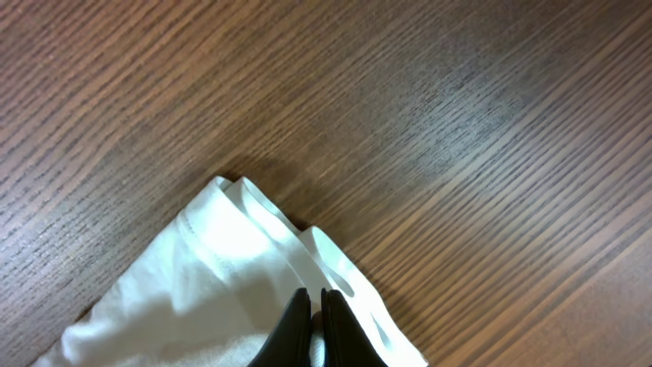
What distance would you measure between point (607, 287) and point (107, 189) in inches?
12.52

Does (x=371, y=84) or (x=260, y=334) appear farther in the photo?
(x=260, y=334)

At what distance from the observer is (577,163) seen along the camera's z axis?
0.627 ft

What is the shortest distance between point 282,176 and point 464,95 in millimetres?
96

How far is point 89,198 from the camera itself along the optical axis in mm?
137

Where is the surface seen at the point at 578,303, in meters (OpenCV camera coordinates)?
(0.181, 0.086, 0.232)

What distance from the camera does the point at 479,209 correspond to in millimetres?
185

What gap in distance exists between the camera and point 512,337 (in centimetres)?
22.8

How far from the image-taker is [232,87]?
136mm

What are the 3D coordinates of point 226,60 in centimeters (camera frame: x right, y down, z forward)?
(-3.9, -4.9, 13.2)

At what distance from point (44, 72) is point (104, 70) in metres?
0.02

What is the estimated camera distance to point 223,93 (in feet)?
0.45

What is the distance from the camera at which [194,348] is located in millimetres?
174

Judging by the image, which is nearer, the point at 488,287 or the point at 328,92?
the point at 328,92

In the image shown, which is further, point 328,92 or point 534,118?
point 534,118

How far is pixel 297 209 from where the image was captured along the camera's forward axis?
6.30 inches

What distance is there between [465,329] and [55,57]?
0.26m

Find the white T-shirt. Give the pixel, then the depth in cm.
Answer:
(205, 285), 16.2 cm
